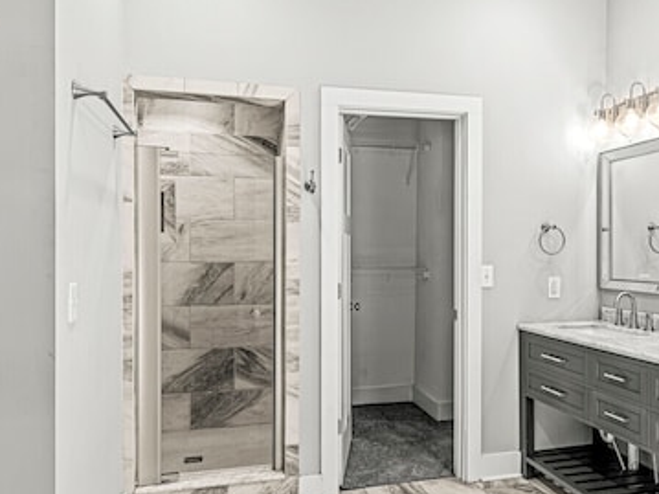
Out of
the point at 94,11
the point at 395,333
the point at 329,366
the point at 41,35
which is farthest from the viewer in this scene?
the point at 395,333

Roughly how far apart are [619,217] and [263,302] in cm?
206

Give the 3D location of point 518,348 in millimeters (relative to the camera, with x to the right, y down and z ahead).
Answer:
(1069, 571, 3345)

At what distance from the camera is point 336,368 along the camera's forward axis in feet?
10.1

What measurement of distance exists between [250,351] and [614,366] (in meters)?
1.94

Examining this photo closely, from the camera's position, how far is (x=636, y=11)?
3272 mm

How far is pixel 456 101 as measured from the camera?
3.25 meters

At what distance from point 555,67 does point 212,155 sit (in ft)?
6.60

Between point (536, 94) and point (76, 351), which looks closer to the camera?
point (76, 351)

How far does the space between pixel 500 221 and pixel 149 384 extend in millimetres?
2070

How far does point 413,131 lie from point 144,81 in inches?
102

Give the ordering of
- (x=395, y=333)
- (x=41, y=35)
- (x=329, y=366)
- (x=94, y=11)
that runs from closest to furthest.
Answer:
(x=41, y=35)
(x=94, y=11)
(x=329, y=366)
(x=395, y=333)

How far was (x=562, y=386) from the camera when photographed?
296 cm

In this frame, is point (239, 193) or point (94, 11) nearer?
point (94, 11)

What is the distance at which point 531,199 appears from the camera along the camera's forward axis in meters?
3.38

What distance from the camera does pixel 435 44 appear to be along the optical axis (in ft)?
10.7

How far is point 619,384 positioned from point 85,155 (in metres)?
2.33

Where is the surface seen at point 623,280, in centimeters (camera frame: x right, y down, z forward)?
(162, 18, 326)

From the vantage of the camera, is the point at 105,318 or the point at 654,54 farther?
the point at 654,54

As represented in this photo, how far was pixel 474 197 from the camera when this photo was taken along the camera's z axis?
3.27 metres

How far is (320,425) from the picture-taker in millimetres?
3040

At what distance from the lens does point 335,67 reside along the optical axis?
311cm

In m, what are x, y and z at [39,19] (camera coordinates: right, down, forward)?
(-0.78, -0.61, 1.67)
